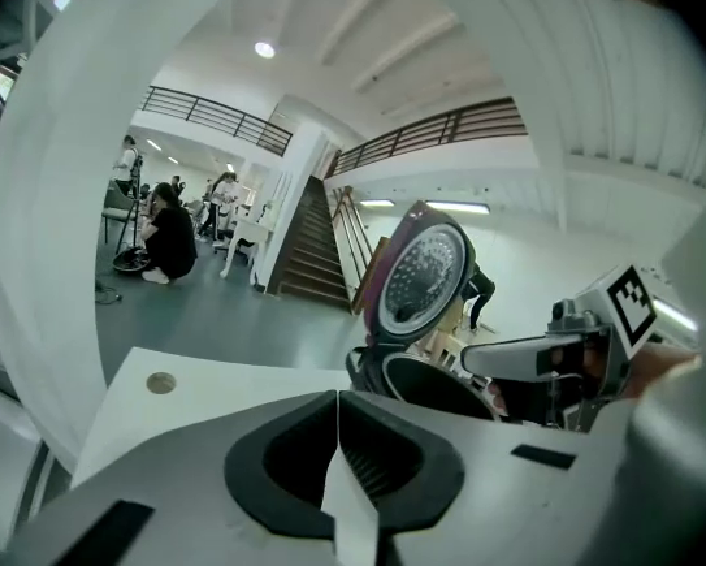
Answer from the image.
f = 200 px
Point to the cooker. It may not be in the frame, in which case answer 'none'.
(427, 372)
